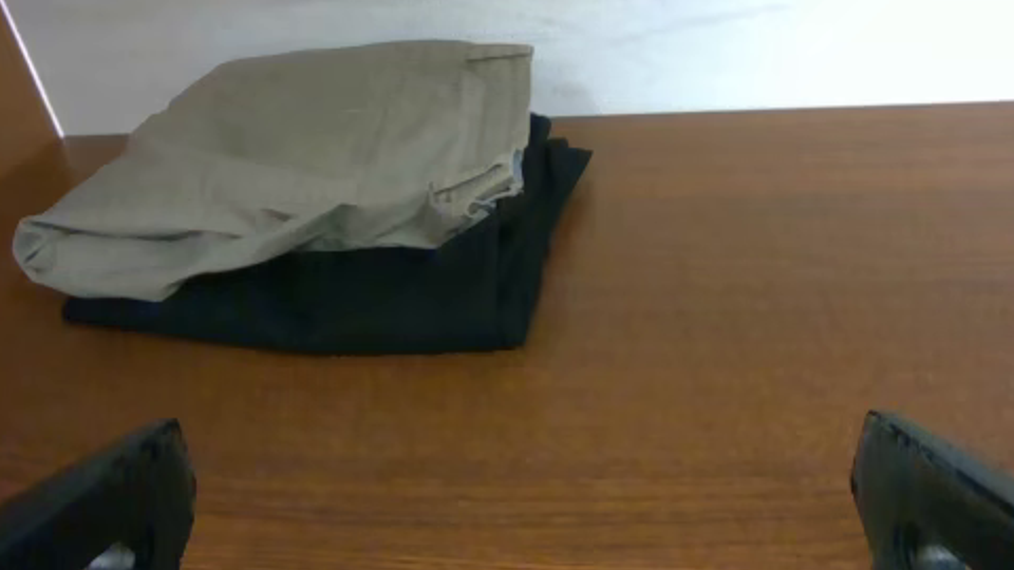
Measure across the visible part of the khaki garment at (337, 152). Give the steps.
True size: about 29.3 cm
Endpoints: (48, 209), (527, 116)
Size in pixels = sqrt((527 - 48)^2 + (209 - 116)^2) = 488 px
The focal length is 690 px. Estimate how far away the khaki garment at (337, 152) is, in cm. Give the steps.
Depth = focal length * true size / size in pixels = 690 * 29.3 / 488 = 41.4 cm
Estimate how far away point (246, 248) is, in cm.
36.5
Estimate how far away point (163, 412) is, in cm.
34.4
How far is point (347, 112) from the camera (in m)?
0.495
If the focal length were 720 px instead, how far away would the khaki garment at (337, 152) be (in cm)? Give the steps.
Depth = focal length * true size / size in pixels = 720 * 29.3 / 488 = 43.2 cm
